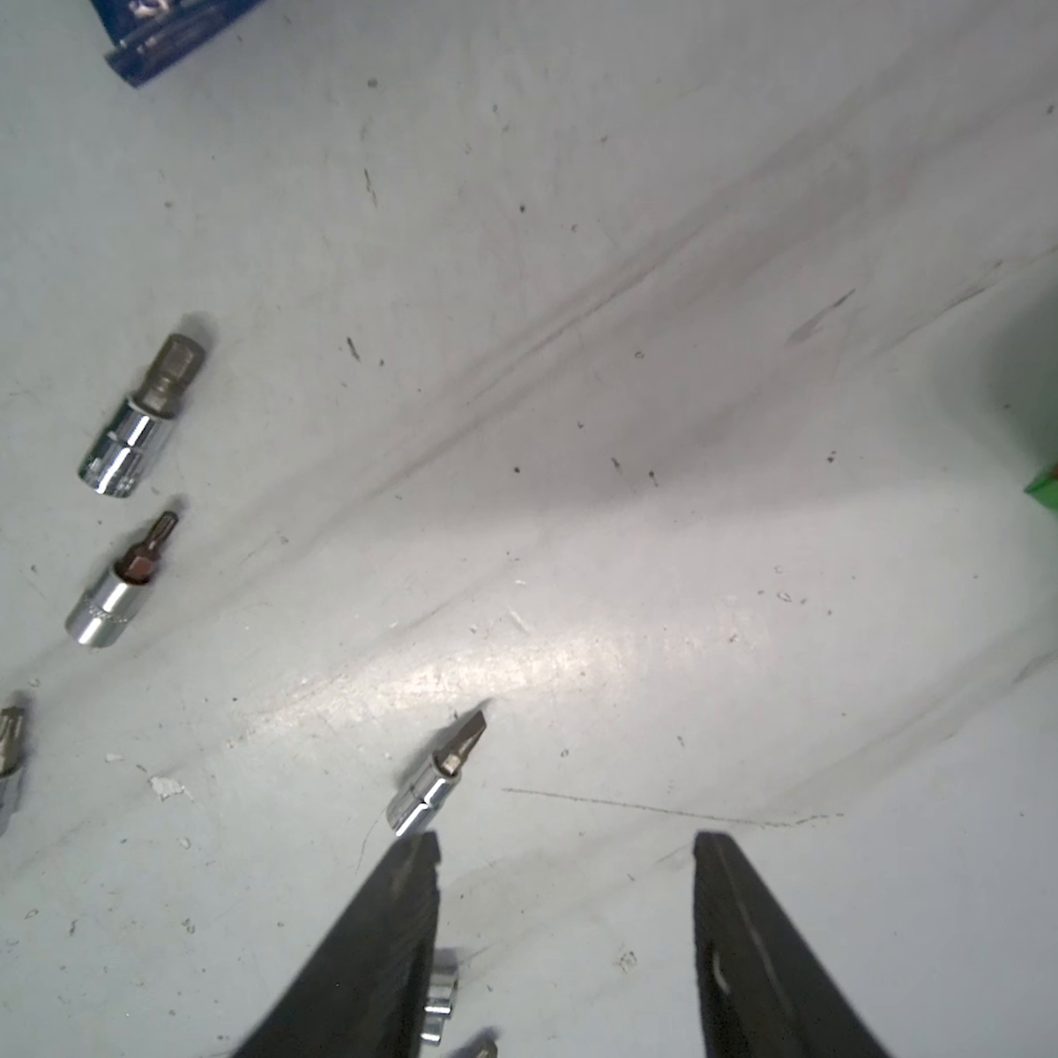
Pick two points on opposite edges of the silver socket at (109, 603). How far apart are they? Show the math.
Physical span: about 1.9 cm
Opposite edges: (81, 644), (126, 580)
Apparent span = sqrt((126 - 81)^2 + (644 - 580)^2) = 78 px
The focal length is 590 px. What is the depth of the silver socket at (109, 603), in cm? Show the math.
Depth = focal length * physical span / apparent span = 590 * 1.9 / 78 = 14.4 cm
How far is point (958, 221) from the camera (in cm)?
13.0
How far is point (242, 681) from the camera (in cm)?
15.7
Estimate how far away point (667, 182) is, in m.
0.13
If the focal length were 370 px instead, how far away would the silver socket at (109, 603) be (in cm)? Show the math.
Depth = focal length * physical span / apparent span = 370 * 1.9 / 78 = 9.0 cm
